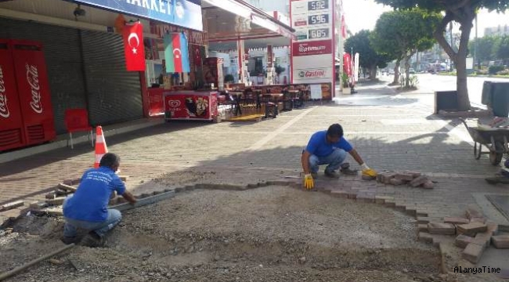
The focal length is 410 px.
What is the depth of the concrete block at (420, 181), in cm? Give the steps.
Endpoints: (410, 185), (428, 176)
Actual span ≈ 27.5 cm
Span in the image = √((428 - 410)² + (185 - 176)²) = 20 px
Distance from the camera = focal length × actual span / span in the image = 410 × 27.5 / 20 = 563.8 cm
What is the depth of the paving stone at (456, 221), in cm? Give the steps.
Endpoints: (443, 220), (469, 221)
Actual span ≈ 26.9 cm
Span in the image = √((469 - 443)² + (221 - 220)²) = 26 px
Distance from the camera = focal length × actual span / span in the image = 410 × 26.9 / 26 = 424.2 cm
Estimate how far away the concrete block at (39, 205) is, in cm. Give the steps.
Endpoints: (29, 205), (47, 204)
Actual span ≈ 24.0 cm
Span in the image = √((47 - 29)² + (205 - 204)²) = 18 px
Distance from the camera = focal length × actual span / span in the image = 410 × 24.0 / 18 = 546.7 cm
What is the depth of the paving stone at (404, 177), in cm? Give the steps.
Endpoints: (394, 176), (413, 177)
Actual span ≈ 28.3 cm
Span in the image = √((413 - 394)² + (177 - 176)²) = 19 px
Distance from the camera = focal length × actual span / span in the image = 410 × 28.3 / 19 = 610.7 cm
